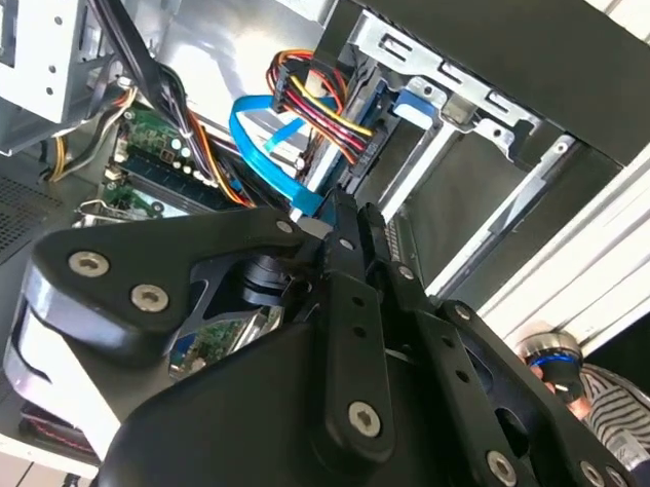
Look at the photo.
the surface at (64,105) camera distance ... 17.9 cm.
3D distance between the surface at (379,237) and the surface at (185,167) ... 24.7 cm.
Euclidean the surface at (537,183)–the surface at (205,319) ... 15.1 cm.
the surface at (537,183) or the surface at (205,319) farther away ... The surface at (537,183).
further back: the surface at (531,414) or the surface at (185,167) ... The surface at (185,167).
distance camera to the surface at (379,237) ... 14.4 cm.
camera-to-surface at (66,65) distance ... 16.8 cm.
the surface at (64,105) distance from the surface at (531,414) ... 21.2 cm.
